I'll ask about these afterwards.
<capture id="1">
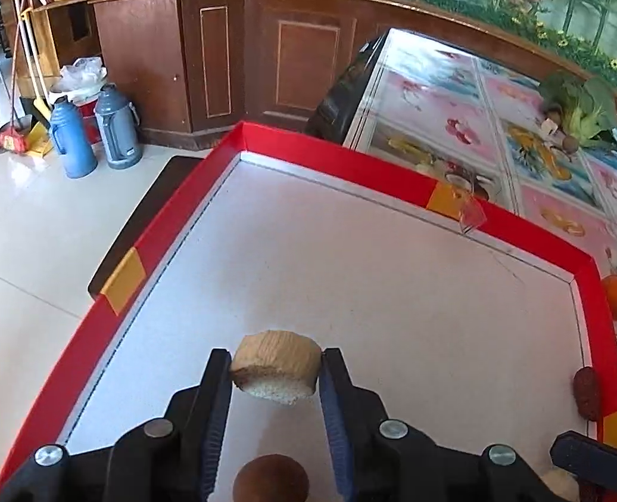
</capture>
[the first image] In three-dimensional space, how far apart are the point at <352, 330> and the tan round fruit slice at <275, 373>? Around 67mm
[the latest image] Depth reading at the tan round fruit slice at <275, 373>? Around 102mm
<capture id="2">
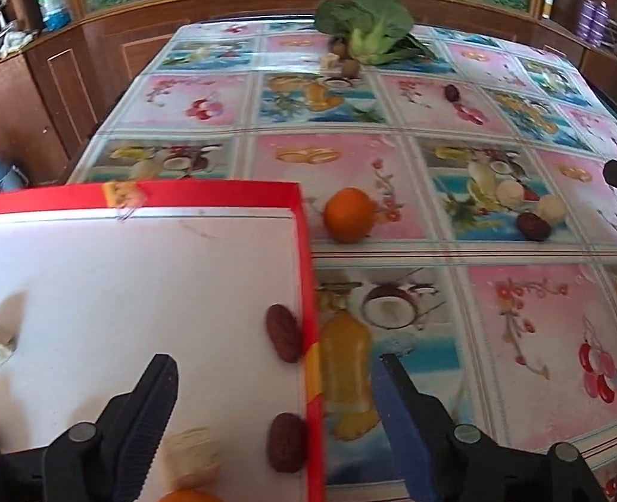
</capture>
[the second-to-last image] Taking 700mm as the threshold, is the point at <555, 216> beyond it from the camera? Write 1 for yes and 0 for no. 0
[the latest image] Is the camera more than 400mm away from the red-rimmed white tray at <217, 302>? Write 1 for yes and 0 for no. 0
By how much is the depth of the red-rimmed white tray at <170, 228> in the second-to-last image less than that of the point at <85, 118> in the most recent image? 1050mm
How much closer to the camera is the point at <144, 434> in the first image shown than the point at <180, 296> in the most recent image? 129mm
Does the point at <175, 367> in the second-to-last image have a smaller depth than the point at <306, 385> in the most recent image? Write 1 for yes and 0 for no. 1
